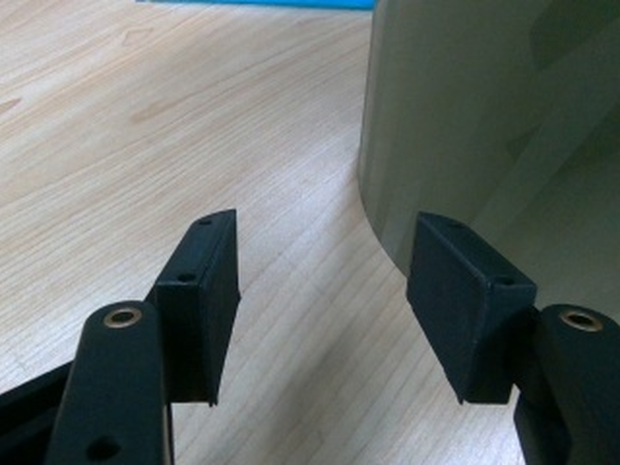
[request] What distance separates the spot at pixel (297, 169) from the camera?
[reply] 19.5cm.
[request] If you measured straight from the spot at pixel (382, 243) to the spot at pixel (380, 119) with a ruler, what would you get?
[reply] 5.5cm.
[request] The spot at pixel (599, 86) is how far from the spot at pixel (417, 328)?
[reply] 10.4cm.
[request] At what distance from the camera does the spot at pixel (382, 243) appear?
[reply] 17.6cm.
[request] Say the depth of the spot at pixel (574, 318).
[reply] 7.3cm.
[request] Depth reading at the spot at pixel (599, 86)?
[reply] 7.8cm.
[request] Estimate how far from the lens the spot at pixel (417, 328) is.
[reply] 16.1cm.
